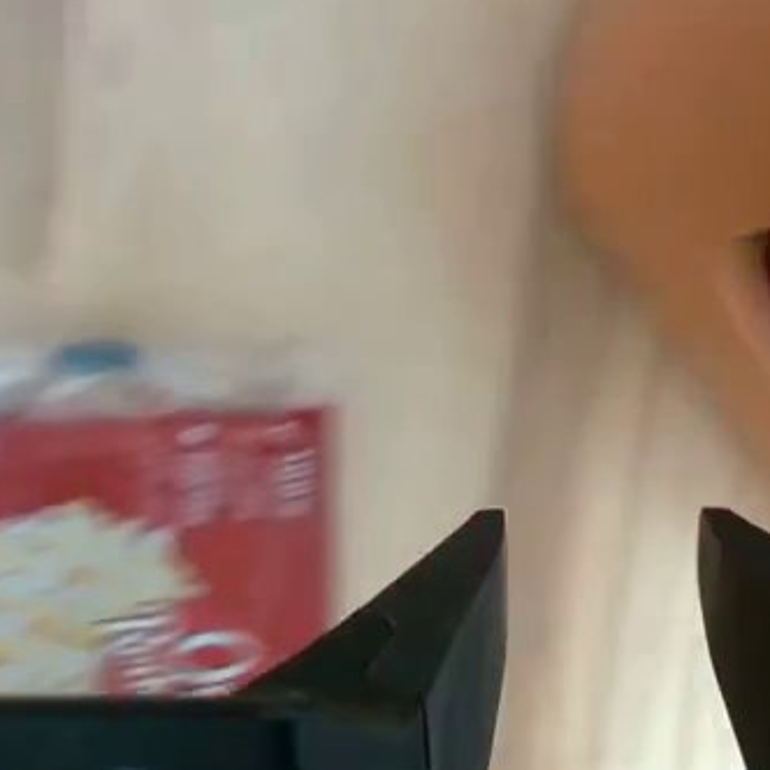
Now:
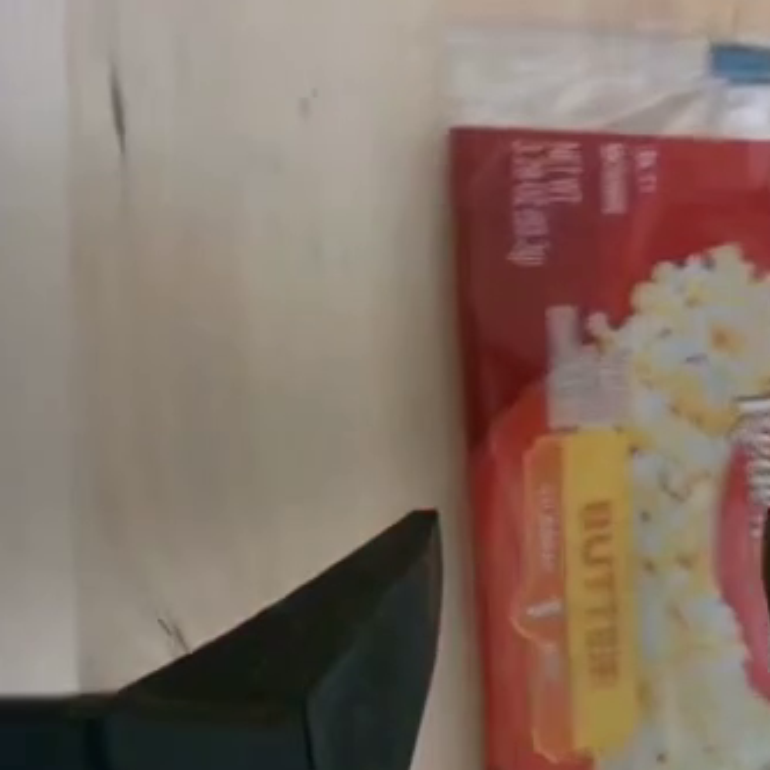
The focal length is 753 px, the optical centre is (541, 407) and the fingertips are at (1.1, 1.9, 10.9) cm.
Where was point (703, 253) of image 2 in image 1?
[45, 511]
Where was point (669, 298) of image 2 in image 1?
[9, 546]
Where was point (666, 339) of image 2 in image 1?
[12, 578]
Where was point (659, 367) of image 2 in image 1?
[8, 599]
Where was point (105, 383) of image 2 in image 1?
out of view
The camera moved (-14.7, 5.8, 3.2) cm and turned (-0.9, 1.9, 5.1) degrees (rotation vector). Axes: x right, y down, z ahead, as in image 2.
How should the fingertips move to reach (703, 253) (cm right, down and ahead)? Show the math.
Same point in image 1: (45, 511)
Lens distortion: small
Without the rotation = (45, 511) rotated by (0.9, -1.9, -5.1) degrees = (21, 547)
Parallax in x = 21 − 703 = -682 px
Pixels from centre = 21 − 541 = -520 px
Depth = (focal length × move right − pixels from centre × move ahead) / parallax = (753 × (-14.7) − (-520) × 3.2) / (-682) = (-11069.1 − (-1664)) / (-682) = -9405.1 / (-682) = 13.8 cm
Right of the camera = (x − centre x) × depth / focal length = (703 − 541) × 13.8 / 753 = 3.0 cm
Down from the camera = (y − centre y) × depth / focal length = (253 − 407) × 13.8 / 753 = -2.8 cm
Offset = (right, down, depth) − fingertips = (3.0, -2.8, 13.8) − (1.1, 1.9, 10.9) = (1.9, -4.7, 2.9) cm
Between the fingers? no
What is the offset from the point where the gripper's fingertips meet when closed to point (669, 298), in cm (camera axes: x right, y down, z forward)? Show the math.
Same point in image 1: (9, 546)
Lens distortion: small
Without the rotation = (9, 546) rotated by (0.9, -1.9, -5.1) degrees = (-13, 586)
Parallax in x = -13 − 669 = -682 px
Pixels from centre = -13 − 541 = -554 px
Depth = (focal length × move right − pixels from centre × move ahead) / parallax = (753 × (-14.7) − (-554) × 3.2) / (-682) = (-11069.1 − (-1772.8)) / (-682) = -9296.3 / (-682) = 13.6 cm
Right of the camera = (x − centre x) × depth / focal length = (669 − 541) × 13.6 / 753 = 2.3 cm
Down from the camera = (y − centre y) × depth / focal length = (298 − 407) × 13.6 / 753 = -2.0 cm
Offset = (right, down, depth) − fingertips = (2.3, -2.0, 13.6) − (1.1, 1.9, 10.9) = (1.2, -3.9, 2.7) cm
Between the fingers? no
